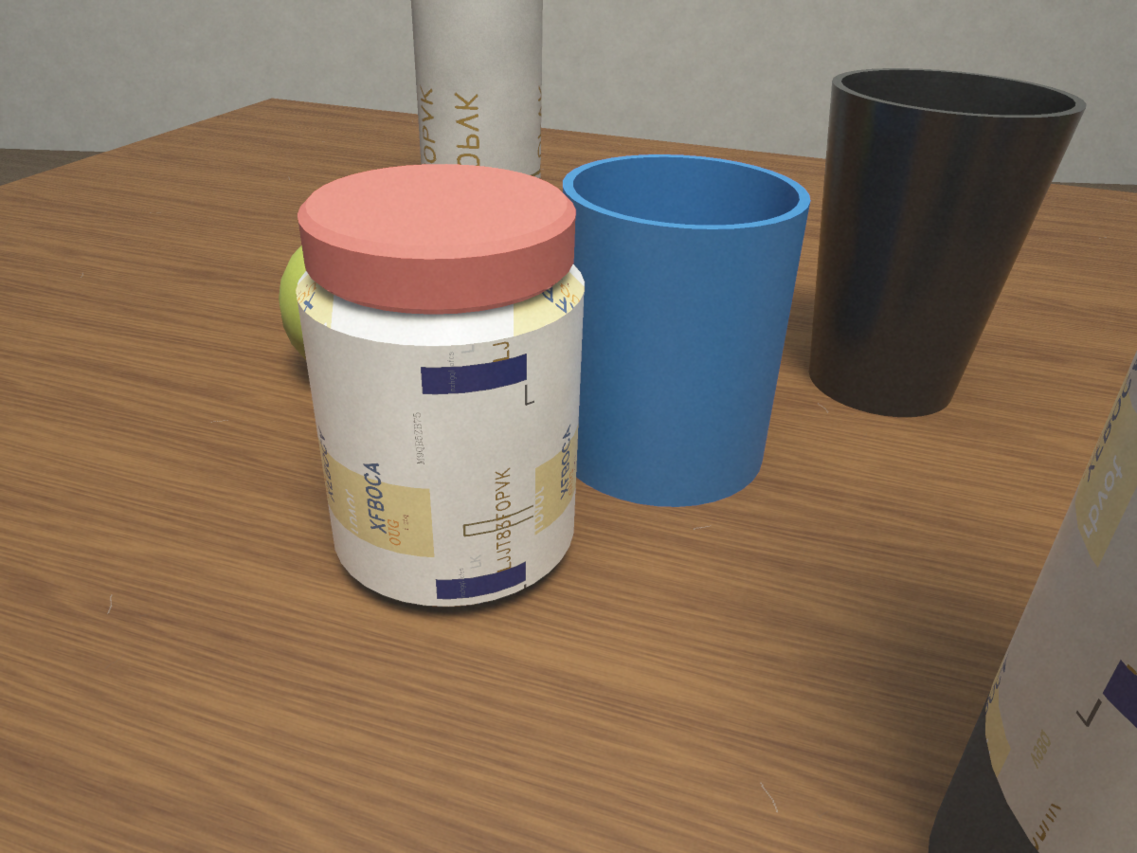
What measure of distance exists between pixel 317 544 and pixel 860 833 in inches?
6.21

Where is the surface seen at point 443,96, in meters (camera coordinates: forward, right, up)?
(0.432, -0.063, 0.167)

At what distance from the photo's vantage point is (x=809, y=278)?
1.401 ft

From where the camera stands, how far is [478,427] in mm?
191

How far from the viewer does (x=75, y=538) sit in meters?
0.244

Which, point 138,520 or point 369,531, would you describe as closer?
point 369,531

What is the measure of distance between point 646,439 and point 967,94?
182 millimetres

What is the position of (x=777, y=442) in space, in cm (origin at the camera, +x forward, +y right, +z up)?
(29.9, 7.3, -0.5)

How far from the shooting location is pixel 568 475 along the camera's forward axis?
0.223 m

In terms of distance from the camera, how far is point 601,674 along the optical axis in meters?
0.208

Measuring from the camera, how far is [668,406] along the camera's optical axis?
9.69 inches

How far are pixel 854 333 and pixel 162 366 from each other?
261mm

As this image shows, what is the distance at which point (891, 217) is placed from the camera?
0.274 metres

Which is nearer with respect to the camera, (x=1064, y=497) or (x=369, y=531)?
(x=369, y=531)

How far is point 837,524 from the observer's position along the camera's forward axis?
0.261 m

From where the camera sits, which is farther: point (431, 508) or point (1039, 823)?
point (431, 508)

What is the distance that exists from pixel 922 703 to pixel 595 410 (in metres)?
0.117
